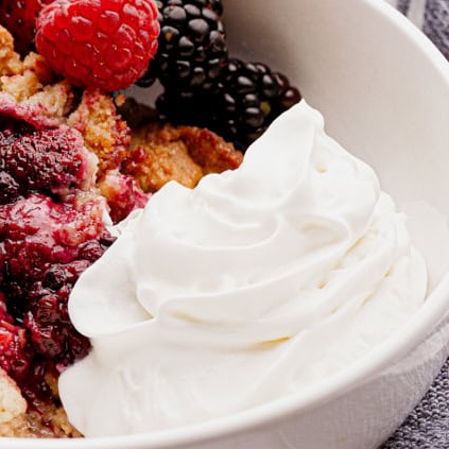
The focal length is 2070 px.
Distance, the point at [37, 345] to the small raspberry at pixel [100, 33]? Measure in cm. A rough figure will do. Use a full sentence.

The distance from the point at [37, 345] to the small raspberry at pixel [100, 33] is 6 centimetres.

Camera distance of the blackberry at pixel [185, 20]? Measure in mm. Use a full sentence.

In camera coordinates, the blackberry at pixel [185, 20] has a depth of 379 millimetres.

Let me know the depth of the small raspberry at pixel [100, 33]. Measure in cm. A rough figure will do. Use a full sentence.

From the lens, the small raspberry at pixel [100, 33] is about 36 centimetres away.

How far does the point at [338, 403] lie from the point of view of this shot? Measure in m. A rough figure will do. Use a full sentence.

The range from the camera to the point at [338, 403] is 0.31 metres.

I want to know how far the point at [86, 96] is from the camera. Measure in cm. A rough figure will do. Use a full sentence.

In camera coordinates, the point at [86, 96] has a depth of 37 centimetres.

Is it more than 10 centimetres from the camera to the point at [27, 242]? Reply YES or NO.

YES

